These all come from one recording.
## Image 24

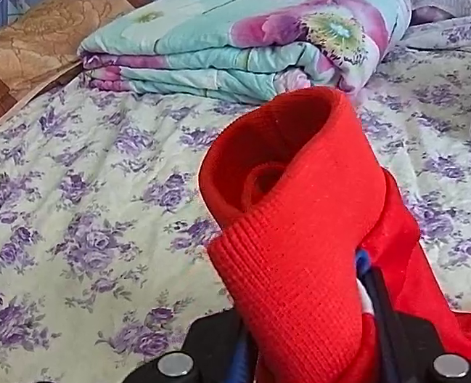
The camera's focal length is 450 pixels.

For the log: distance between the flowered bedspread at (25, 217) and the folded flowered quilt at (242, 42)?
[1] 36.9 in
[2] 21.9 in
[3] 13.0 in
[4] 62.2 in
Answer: [3]
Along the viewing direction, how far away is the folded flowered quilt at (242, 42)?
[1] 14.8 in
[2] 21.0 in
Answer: [2]
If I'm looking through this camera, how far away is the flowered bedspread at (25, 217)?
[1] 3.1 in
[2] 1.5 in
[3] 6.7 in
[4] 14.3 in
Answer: [4]
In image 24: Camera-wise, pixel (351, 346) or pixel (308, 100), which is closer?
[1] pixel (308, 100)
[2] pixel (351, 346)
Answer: [2]
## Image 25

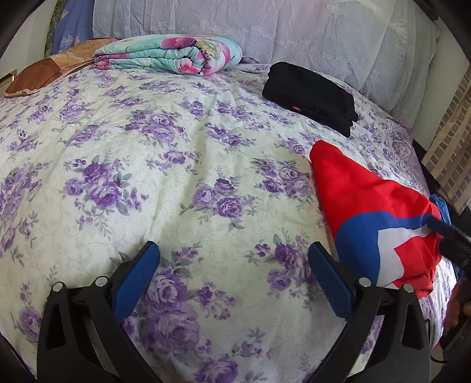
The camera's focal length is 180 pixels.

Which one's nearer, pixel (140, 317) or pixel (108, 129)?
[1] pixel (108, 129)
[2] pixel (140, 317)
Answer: [2]
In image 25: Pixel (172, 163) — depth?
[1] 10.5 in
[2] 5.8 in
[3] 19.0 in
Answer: [2]
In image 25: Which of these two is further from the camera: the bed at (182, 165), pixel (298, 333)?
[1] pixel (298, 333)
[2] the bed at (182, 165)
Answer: [2]
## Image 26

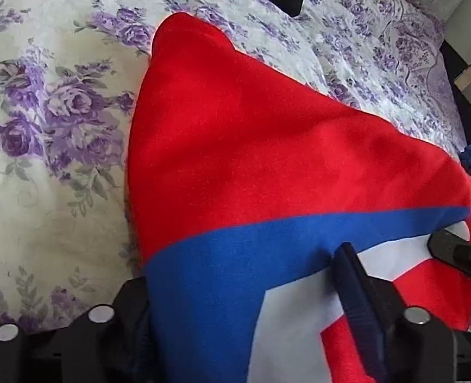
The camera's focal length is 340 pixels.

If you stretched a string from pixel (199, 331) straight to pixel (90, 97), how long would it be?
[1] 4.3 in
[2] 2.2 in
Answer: [1]
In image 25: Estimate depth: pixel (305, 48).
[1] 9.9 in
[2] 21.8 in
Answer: [2]
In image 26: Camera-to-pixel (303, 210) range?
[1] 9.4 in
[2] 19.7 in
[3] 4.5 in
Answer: [3]
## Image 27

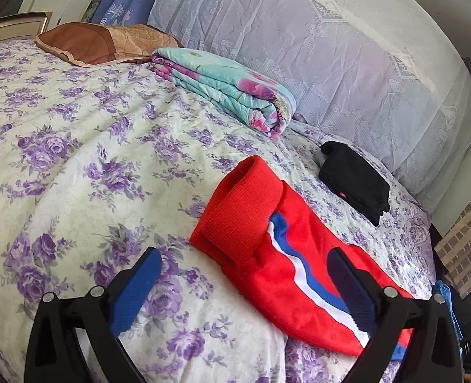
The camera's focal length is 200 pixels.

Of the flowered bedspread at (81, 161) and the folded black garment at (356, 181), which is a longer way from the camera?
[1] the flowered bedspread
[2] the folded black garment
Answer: [2]
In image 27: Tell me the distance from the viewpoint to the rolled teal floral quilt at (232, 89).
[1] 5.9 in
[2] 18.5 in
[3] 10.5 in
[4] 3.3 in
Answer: [2]
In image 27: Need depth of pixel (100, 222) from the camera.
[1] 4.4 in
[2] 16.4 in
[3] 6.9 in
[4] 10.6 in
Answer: [1]
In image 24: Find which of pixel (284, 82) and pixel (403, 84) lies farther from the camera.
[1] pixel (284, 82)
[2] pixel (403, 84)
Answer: [2]
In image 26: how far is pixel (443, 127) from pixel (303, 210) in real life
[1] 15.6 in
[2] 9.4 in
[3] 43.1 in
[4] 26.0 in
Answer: [4]
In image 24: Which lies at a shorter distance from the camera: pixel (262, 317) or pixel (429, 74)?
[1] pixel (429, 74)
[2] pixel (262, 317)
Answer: [2]
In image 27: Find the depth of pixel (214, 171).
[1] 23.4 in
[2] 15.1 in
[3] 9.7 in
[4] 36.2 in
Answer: [3]
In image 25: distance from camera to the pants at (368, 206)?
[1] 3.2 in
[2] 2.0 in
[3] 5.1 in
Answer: [3]
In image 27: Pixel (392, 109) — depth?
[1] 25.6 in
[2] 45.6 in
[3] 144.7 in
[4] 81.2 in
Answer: [1]
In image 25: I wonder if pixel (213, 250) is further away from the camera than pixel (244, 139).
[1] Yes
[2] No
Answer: [2]
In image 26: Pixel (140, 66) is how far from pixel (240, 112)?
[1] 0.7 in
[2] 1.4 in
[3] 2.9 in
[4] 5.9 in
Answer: [3]
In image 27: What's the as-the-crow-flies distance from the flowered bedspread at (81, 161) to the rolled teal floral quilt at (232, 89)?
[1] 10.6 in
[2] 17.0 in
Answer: [2]
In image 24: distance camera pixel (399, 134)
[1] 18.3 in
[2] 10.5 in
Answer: [1]
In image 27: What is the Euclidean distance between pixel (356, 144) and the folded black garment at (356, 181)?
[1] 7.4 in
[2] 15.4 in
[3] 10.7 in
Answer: [2]
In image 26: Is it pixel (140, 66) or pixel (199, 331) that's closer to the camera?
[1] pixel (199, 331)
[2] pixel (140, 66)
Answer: [1]
